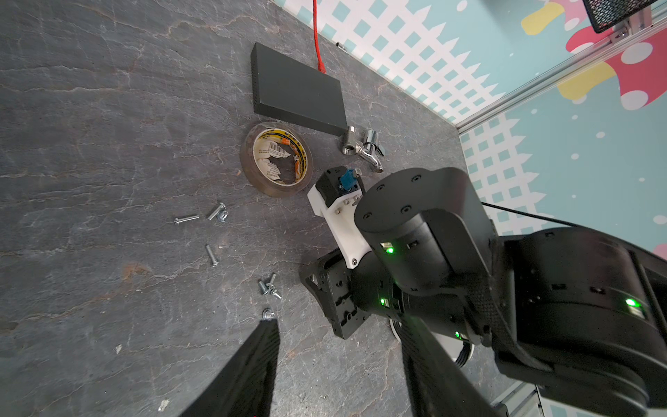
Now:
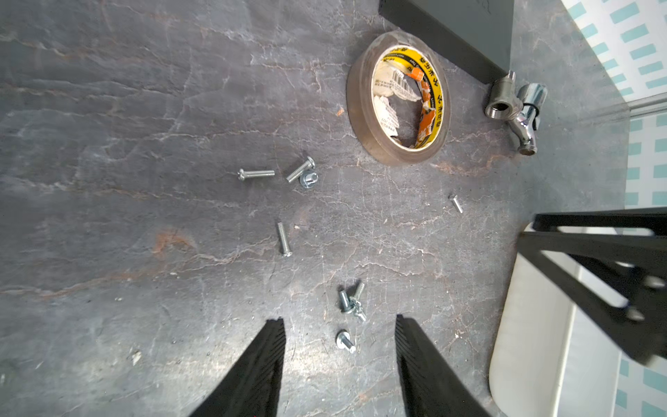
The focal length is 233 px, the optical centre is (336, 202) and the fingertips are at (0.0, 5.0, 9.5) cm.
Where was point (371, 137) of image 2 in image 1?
[260, 183]
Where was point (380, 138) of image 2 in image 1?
[267, 183]
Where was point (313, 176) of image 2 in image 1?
[226, 213]
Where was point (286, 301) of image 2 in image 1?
[221, 296]
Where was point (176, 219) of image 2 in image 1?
[136, 256]
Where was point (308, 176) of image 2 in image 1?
[222, 214]
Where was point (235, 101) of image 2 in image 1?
[166, 180]
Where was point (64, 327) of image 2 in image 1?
[67, 336]
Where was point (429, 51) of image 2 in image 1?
[292, 126]
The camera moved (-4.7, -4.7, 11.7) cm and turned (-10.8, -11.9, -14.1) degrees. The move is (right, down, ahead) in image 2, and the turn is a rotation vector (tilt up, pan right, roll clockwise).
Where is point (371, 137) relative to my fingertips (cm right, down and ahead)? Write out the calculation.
Same point in image 1: (260, 183)
Lens distortion: small
With the camera's turn undone = (260, 183) rotated by (10.8, 11.9, 14.1) degrees = (321, 127)
Parallax in x = 321 - 371 = -50 px
Pixels from centre = 321 - 336 = -15 px
Depth = (focal length · move right - pixels from centre · move ahead) / parallax = (233 · (-4.7) - (-15) · 11.7) / (-50) = (-1095.1 - (-175.5)) / (-50) = -919.6 / (-50) = 18.4 cm
Right of the camera ≈ 2.8 cm
Down from the camera ≈ -4.8 cm
From the fingertips = (right, down, depth) - fingertips = (2.8, -4.8, 18.4) - (0.0, 5.0, 9.5) = (2.8, -9.8, 8.9) cm
Would closing now pinch that exact spot? no
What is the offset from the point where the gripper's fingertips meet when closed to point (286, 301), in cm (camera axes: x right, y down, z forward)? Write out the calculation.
Same point in image 1: (221, 296)
Lens distortion: small
With the camera's turn undone = (221, 296) rotated by (10.8, 11.9, 14.1) degrees = (268, 222)
Parallax in y = 222 - 301 = -79 px
Pixels from centre = 222 - 202 = 20 px
Depth = (focal length · move down - pixels from centre · move ahead) / parallax = (233 · (-4.7) - 20 · 11.7) / (-79) = (-1095.1 - 234) / (-79) = -1329.1 / (-79) = 16.8 cm
Right of the camera ≈ -3.6 cm
Down from the camera ≈ 6.7 cm
From the fingertips = (right, down, depth) - fingertips = (-3.6, 6.7, 16.8) - (0.0, 5.0, 9.5) = (-3.6, 1.7, 7.3) cm
Would closing now pinch that exact spot? no
